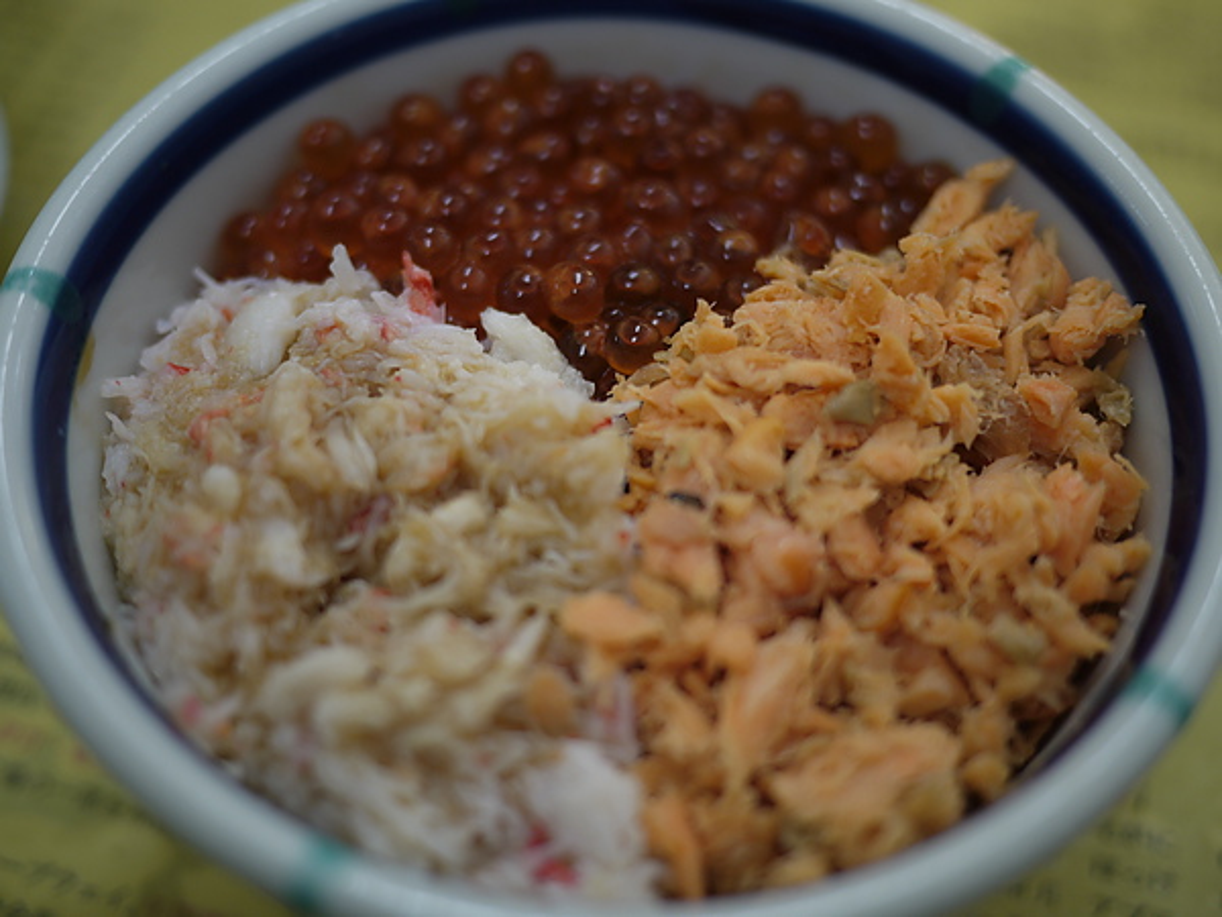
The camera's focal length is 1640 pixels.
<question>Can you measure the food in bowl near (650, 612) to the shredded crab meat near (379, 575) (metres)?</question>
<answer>Approximately 0.030 m.</answer>
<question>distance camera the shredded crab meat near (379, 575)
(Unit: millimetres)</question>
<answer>Close to 178 mm.</answer>
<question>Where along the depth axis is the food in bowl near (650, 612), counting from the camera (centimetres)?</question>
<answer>Around 17.2 cm.</answer>
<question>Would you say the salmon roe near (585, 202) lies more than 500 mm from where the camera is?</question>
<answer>No</answer>
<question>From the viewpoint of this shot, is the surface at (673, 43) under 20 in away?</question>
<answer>Yes</answer>
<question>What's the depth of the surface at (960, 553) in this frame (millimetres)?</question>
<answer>It's 179 mm away.</answer>
